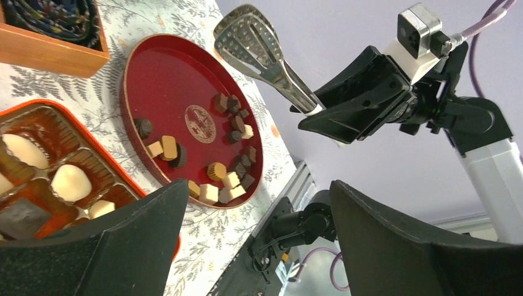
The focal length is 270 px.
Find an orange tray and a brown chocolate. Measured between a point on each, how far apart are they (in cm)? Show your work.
Orange tray: at (33, 120), depth ≈ 21.9 cm
Brown chocolate: at (142, 123), depth ≈ 32.9 cm
Difference across the image ≈ 4.2 cm
Depth difference = 32.9 - 21.9 = 11.0 cm
Total distance = sqrt(difference across the image^2 + depth difference^2) = sqrt(4.2^2 + 11.0^2) = 11.8 cm
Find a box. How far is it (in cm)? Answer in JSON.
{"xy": [31, 49], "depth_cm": 24.1}
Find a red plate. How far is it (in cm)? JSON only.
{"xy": [175, 76], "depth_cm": 43.9}
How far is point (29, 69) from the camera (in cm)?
26.3
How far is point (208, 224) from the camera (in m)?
0.39
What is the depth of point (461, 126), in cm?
33.4
